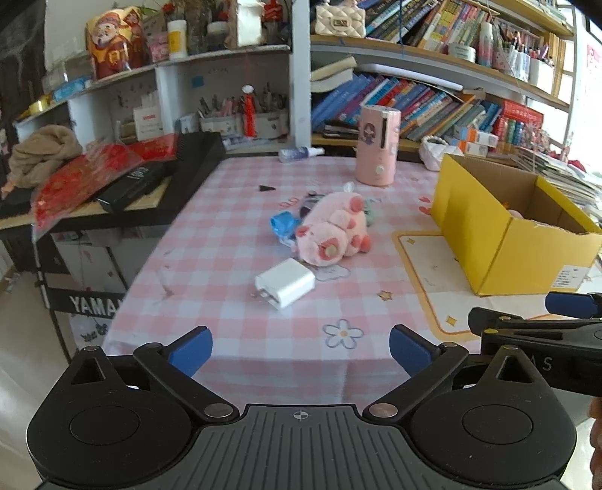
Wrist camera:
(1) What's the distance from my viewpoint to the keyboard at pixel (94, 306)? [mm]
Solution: 827 mm.
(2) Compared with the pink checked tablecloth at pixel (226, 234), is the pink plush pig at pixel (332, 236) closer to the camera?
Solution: Yes.
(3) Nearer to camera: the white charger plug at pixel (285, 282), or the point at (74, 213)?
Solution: The white charger plug at pixel (285, 282).
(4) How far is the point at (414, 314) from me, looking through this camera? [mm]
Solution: 296 mm.
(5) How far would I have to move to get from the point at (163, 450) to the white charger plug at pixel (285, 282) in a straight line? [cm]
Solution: 25.7 cm.
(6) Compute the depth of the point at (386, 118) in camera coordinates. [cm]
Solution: 46.9 cm.
